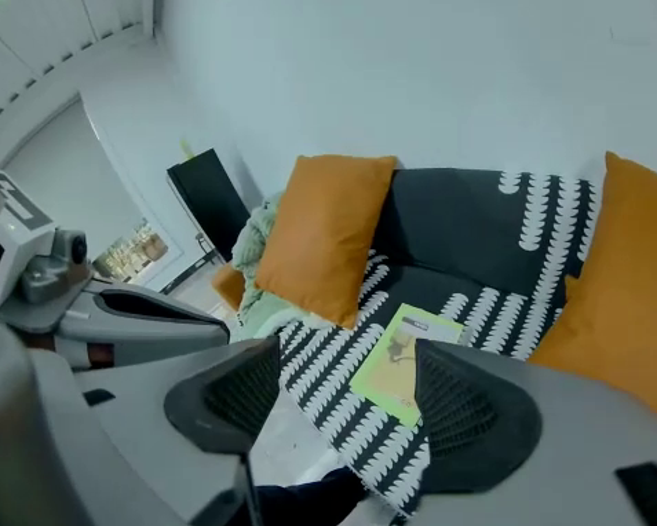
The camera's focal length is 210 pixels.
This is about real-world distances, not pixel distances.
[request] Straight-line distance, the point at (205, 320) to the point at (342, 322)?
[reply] 45.3 centimeters.
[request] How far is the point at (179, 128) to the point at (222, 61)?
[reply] 140.2 centimeters.
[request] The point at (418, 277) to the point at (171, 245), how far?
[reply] 264.6 centimeters.
